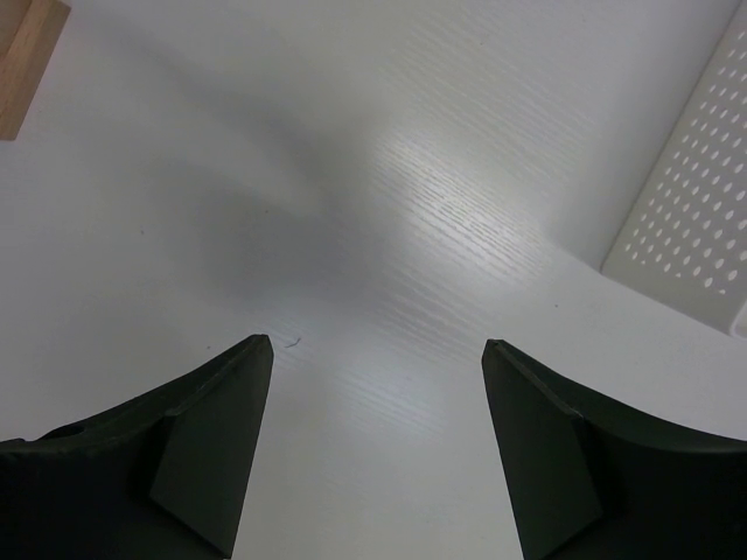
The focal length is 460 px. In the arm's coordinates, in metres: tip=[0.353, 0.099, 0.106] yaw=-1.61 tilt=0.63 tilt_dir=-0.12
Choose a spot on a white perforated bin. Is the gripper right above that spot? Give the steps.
White perforated bin: pixel (678, 251)
Spot straight below the gripper: (363, 274)
Error right in the picture ≈ 0.152 m
Error up in the picture ≈ 0.019 m
Picture right, in the arm's axes = (cos(yaw), sin(yaw)) = (cos(-1.61), sin(-1.61)) = (-0.039, -0.999)
Picture up, in the arm's axes = (-sin(yaw), cos(yaw)) = (0.999, -0.039)
Move = error right * picture right + error up * picture up = 0.152 * (-0.039, -0.999) + 0.019 * (0.999, -0.039) = (0.013, -0.153) m
Goal = tip + move = (0.353, 0.099) + (0.013, -0.153) = (0.366, -0.054) m
Length of the move = sqrt(0.013^2 + (-0.153)^2) = 0.154 m
Lined up (within 0.02 m)? 0.154 >= 0.02, so no
